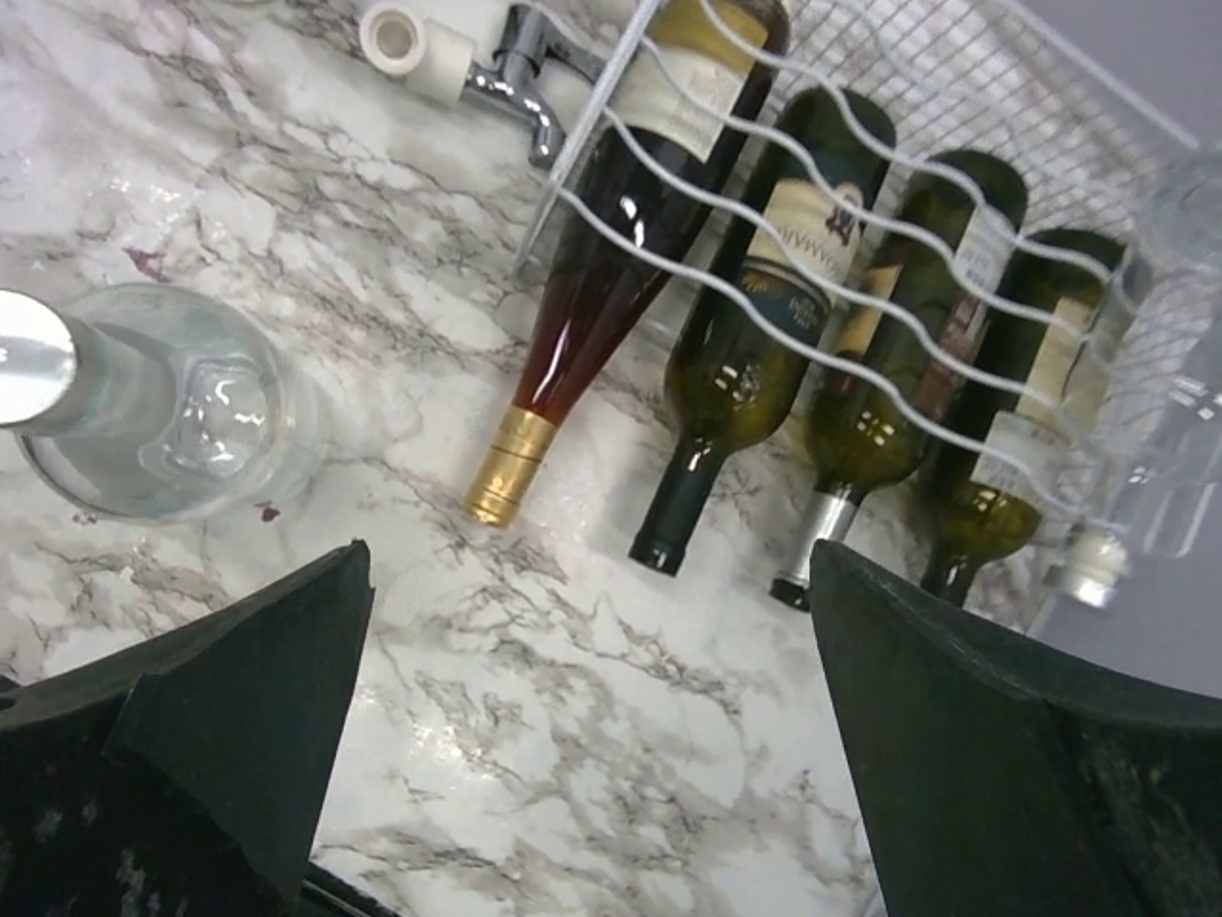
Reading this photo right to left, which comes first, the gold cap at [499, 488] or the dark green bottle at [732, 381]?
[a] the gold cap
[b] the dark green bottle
b

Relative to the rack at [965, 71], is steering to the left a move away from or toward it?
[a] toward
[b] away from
b

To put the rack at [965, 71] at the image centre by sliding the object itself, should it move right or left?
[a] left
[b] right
a

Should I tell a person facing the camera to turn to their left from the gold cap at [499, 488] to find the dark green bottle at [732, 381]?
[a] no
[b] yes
b

